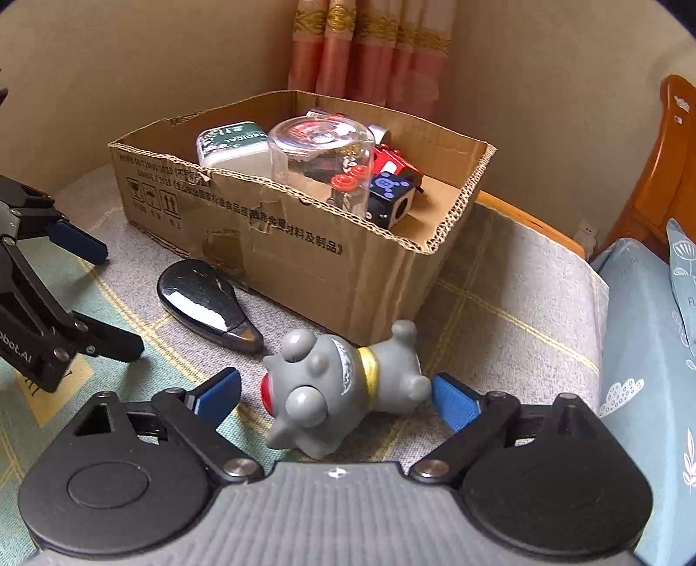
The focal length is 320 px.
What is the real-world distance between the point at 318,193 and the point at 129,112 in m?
0.39

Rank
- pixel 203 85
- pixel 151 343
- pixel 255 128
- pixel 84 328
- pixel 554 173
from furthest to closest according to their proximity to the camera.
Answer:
pixel 554 173 → pixel 203 85 → pixel 255 128 → pixel 151 343 → pixel 84 328

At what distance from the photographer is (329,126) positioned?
144 mm

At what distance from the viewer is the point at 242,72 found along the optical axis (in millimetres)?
446

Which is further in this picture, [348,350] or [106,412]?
[348,350]

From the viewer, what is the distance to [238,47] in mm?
405

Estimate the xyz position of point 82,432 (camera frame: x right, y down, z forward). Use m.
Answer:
(-0.069, 0.037, 0.062)

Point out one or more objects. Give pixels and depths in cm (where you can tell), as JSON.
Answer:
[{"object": "blue bedding", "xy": [644, 348]}, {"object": "clear glass", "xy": [322, 161]}, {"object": "cardboard box", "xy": [331, 257], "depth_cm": 14.4}, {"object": "grey toy dog", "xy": [344, 388], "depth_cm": 11.3}]

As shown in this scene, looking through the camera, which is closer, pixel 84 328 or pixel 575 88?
pixel 84 328

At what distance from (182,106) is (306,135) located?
0.40 m

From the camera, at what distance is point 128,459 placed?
0.167 feet

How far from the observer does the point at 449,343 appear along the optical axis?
19.4 cm

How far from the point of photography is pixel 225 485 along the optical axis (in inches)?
2.11

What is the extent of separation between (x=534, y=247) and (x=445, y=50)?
0.72m

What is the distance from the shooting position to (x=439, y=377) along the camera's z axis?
12.8 cm

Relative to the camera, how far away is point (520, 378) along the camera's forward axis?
0.18 metres

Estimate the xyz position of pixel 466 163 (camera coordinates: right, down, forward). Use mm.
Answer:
(137, -143, 301)

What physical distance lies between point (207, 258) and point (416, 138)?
9.88 inches
